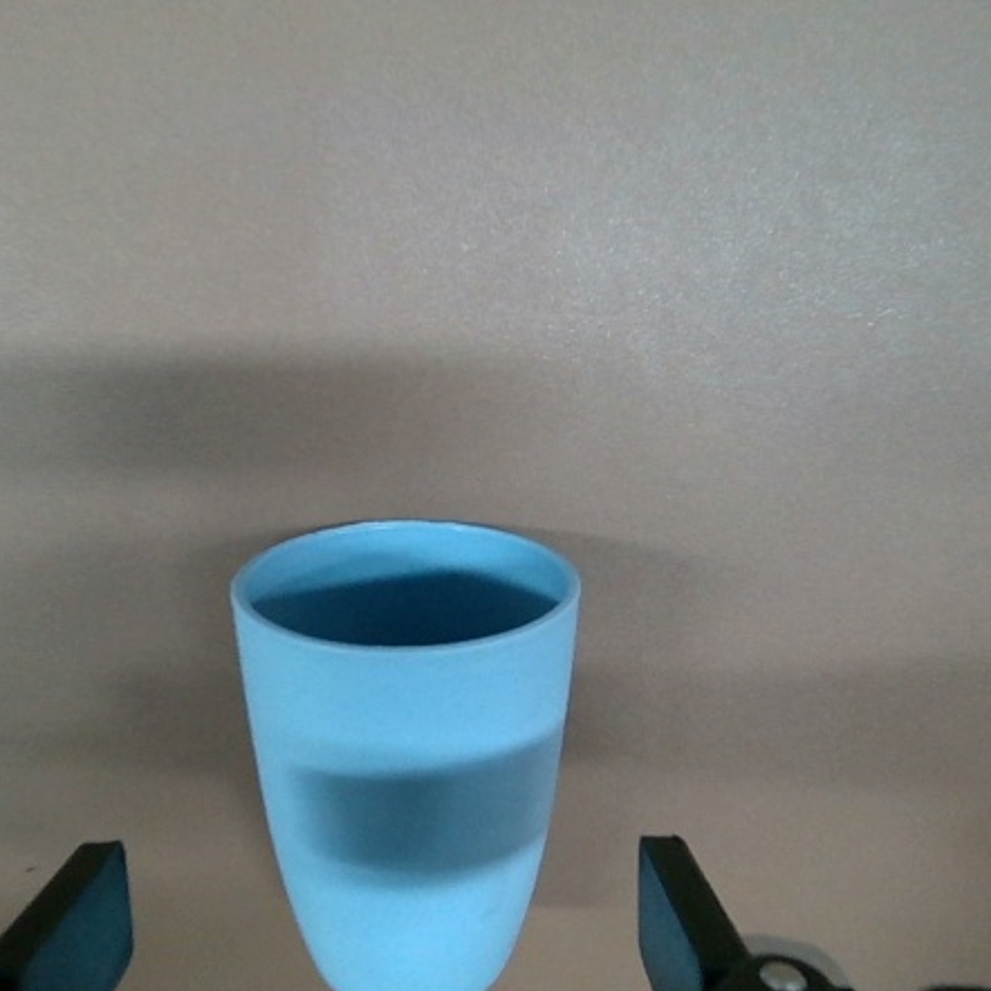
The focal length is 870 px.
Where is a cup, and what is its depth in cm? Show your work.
Location: (420, 819)
Edges: (258, 769), (557, 769)
Apparent size = 557 - 258 = 299 px
Actual size ≈ 6.7 cm
Distance = focal length * actual size / apparent size = 870 * 6.7 / 299 = 19.5 cm
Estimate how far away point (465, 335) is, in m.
0.216
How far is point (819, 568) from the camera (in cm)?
22.8
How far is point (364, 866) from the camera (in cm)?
18.5
